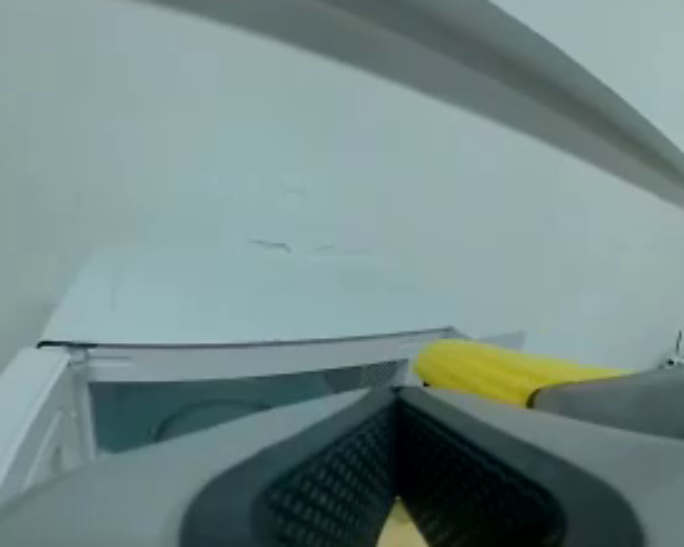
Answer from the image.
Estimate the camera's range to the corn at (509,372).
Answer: 7.1 inches or so.
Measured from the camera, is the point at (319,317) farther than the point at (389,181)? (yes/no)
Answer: no
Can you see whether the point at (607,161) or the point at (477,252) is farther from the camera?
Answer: My answer is the point at (607,161).
